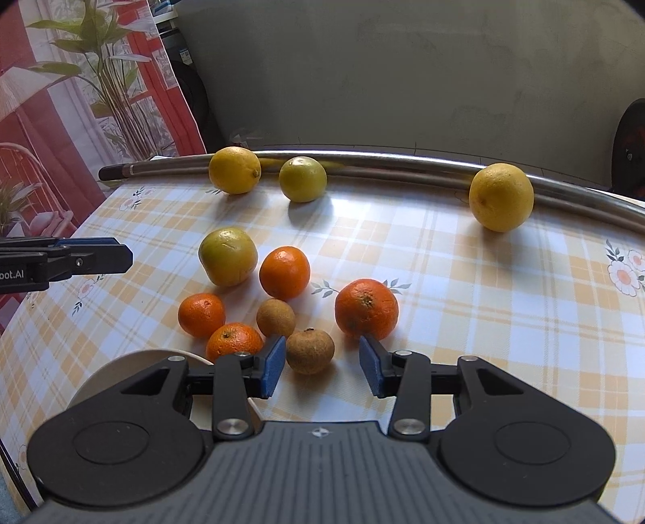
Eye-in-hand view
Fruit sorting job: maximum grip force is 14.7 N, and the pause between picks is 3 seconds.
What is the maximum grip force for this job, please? 14.7 N
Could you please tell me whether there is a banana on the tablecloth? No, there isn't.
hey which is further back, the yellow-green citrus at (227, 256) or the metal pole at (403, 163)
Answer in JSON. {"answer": "metal pole"}
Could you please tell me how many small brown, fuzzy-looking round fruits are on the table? There are two small brown round fruits.
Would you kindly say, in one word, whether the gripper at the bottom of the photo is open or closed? Open
